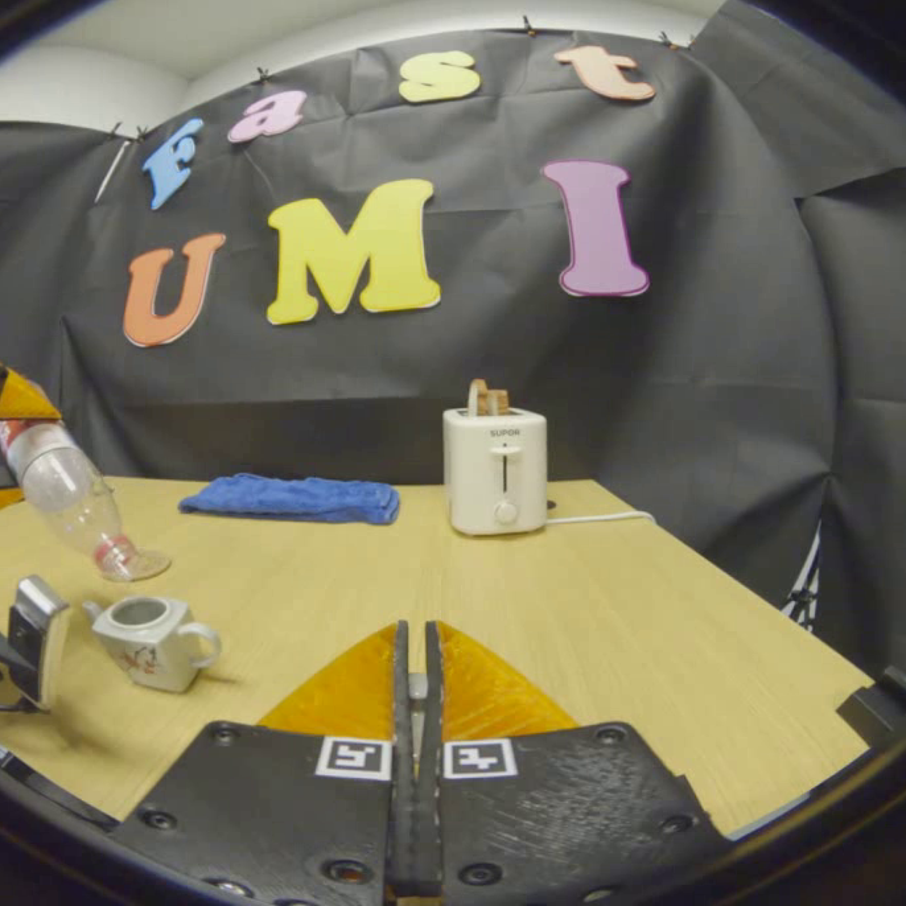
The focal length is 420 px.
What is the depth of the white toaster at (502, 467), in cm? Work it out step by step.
Real size: about 12.9 cm
Edges: (445, 468), (546, 467)
Size in the image = sqrt((546 - 445)^2 + (468 - 467)^2) = 101 px
Depth = focal length * real size / size in the image = 420 * 12.9 / 101 = 53.6 cm
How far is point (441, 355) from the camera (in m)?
0.723
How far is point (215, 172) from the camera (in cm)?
78.8
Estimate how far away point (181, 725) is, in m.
0.167
